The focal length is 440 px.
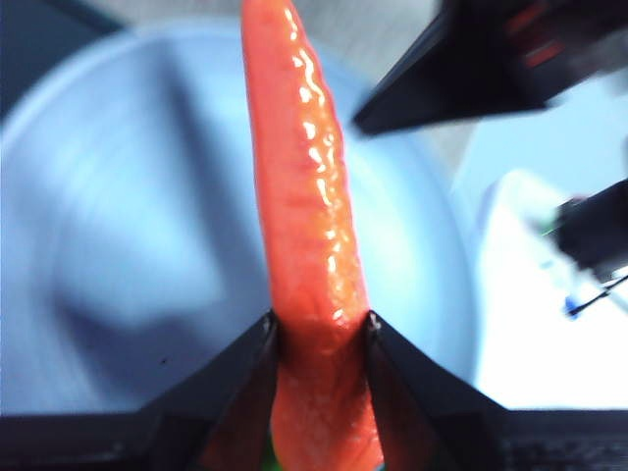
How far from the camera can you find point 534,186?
1.320ft

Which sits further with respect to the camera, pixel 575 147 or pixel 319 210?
pixel 575 147

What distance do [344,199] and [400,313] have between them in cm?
17.7

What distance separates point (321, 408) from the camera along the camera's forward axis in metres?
0.13

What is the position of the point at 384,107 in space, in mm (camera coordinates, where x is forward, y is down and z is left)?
(167, -48, -23)

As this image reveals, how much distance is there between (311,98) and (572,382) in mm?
312

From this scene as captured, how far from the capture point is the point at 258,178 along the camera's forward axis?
0.448 ft

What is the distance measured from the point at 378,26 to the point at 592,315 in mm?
313

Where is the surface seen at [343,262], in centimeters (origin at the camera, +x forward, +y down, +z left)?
(13.0, 0.8, -0.7)

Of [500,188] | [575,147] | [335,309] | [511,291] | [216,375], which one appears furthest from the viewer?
[575,147]

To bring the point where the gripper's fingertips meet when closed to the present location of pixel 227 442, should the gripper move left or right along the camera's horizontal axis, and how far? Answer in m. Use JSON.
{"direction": "left", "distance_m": 0.018}

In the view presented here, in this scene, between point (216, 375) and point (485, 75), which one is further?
point (485, 75)

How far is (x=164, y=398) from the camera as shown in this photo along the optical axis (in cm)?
8.8

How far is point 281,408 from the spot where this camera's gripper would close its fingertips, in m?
0.03

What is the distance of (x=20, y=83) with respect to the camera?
0.27 meters

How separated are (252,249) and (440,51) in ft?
0.48

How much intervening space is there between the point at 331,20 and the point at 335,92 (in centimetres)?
8.9

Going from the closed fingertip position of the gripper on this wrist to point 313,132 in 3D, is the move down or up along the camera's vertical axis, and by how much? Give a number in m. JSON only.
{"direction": "up", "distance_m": 0.057}

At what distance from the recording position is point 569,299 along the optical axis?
36.0 centimetres

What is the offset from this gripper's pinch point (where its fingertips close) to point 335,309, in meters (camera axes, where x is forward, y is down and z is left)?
(-0.005, -0.006, -0.004)

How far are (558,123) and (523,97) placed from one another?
339 millimetres

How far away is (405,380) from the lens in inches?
3.78

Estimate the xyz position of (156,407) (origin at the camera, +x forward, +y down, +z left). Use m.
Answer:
(0.083, 0.032, 0.031)

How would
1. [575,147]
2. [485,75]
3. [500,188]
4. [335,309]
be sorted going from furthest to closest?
1. [575,147]
2. [500,188]
3. [485,75]
4. [335,309]

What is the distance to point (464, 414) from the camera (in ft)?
0.26

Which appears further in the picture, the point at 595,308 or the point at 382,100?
the point at 595,308

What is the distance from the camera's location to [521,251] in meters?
0.36
